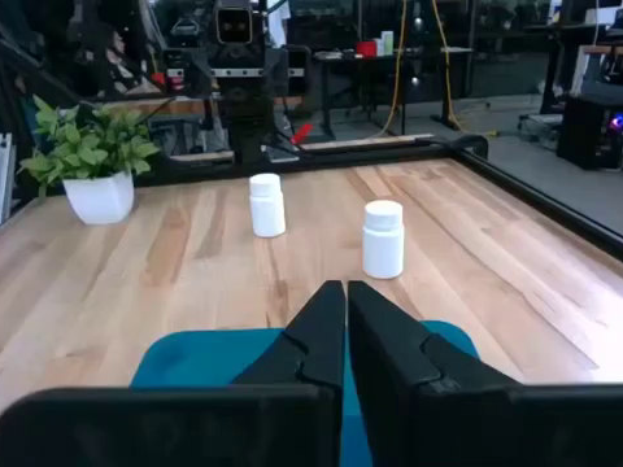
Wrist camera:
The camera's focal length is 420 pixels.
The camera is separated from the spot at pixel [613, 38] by 3.17 m.
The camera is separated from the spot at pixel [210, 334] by 0.25 m.
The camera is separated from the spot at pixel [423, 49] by 3.77 m.
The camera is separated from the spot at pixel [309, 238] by 0.51 m.
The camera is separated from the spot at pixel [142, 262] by 0.47 m.
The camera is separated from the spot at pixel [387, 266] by 0.41 m.
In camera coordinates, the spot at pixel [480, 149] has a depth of 0.76 m.
